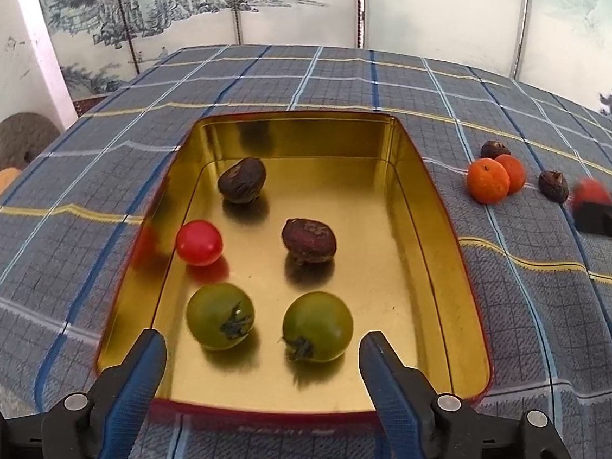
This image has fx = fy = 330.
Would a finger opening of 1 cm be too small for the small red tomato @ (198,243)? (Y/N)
Y.
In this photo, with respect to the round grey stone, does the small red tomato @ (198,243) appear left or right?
Right.
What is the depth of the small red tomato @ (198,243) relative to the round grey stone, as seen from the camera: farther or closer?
Closer.
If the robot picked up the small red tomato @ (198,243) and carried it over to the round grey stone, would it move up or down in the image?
Up.
